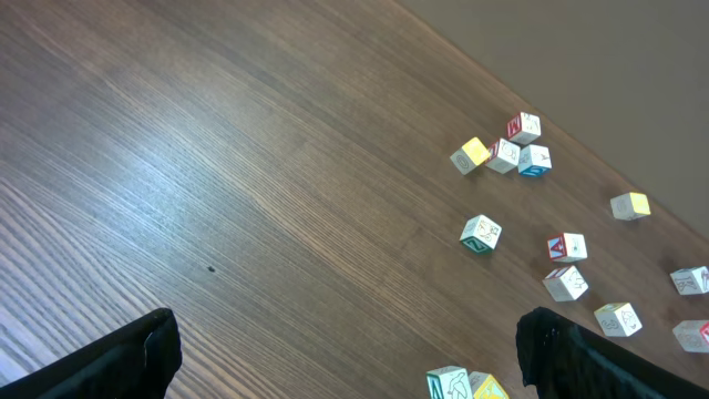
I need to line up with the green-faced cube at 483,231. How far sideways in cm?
About 14.5 cm right.
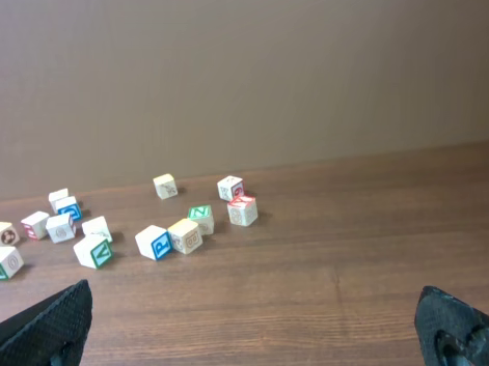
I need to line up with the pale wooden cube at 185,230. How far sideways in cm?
About 8.9 cm left.
